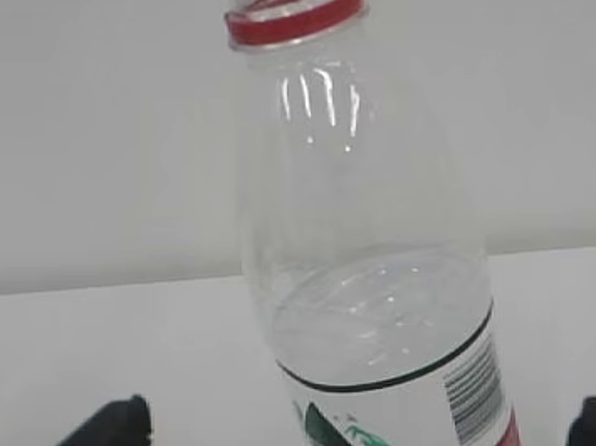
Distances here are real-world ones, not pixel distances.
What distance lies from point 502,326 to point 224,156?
0.20 metres

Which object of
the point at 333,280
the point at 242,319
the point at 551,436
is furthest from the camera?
the point at 242,319

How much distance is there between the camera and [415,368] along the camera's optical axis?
198mm

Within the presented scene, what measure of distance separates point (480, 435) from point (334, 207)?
74 mm

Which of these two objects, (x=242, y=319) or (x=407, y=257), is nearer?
(x=407, y=257)

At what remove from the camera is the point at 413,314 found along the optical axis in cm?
19.7

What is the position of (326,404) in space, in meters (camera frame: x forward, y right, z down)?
(0.205, 0.007, 0.046)

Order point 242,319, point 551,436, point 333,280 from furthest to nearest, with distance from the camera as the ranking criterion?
point 242,319 > point 551,436 > point 333,280

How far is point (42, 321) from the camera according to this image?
54.3 cm

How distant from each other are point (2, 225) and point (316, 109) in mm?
444

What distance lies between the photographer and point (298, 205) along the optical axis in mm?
193

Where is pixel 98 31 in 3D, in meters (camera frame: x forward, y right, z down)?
(0.479, -0.111, -0.107)

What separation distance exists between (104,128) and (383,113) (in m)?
0.17

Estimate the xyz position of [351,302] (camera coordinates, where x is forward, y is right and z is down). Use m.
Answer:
(0.197, 0.013, 0.019)

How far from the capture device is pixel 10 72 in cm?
50.9

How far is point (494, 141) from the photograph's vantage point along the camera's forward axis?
0.45m

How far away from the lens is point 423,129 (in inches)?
17.87

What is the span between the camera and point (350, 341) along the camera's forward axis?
0.649 feet

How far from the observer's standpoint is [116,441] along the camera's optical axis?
0.10m

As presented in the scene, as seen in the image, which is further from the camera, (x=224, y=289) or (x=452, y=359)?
(x=224, y=289)

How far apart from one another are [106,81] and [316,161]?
0.34 metres

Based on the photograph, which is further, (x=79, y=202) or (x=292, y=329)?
(x=79, y=202)
